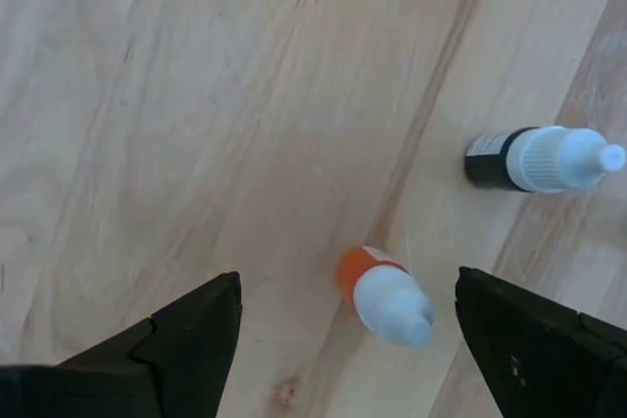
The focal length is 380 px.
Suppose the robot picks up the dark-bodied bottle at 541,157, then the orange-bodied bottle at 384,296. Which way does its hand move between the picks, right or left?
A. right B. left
B.
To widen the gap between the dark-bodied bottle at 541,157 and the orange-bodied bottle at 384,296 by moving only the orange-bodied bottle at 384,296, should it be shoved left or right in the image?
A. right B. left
B.
